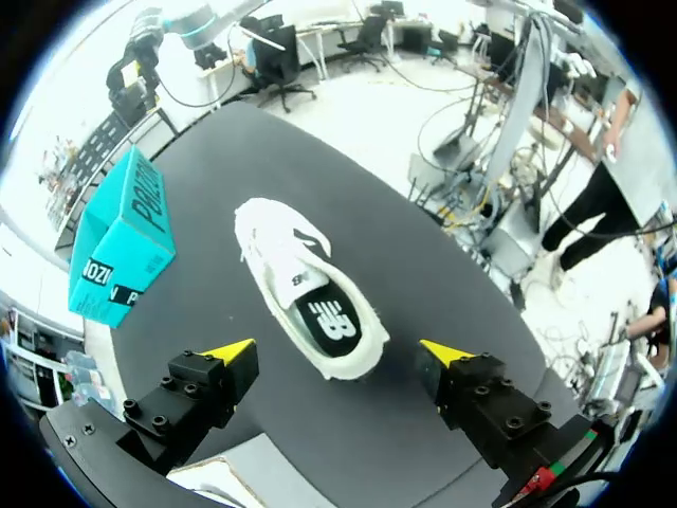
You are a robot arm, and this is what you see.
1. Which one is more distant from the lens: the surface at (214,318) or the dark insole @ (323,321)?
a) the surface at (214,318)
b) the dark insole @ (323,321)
a)
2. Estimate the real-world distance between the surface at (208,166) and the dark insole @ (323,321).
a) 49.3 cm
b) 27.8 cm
a)
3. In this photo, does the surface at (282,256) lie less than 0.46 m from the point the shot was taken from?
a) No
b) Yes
b)
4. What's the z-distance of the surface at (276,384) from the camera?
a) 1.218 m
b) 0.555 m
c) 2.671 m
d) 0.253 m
d)
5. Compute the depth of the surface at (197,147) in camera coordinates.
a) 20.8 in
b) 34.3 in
a)
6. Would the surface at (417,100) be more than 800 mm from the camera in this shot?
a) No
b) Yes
b)
